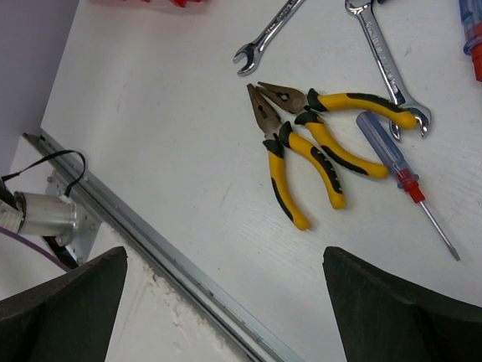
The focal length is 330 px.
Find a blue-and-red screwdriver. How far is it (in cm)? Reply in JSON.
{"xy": [378, 137], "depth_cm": 25.3}
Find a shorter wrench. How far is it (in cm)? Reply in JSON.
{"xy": [252, 50], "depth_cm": 34.8}
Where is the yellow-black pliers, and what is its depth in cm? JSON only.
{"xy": [293, 100], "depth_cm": 30.4}
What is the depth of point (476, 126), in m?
0.225
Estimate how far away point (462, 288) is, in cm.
22.1
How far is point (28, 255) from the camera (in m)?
0.641
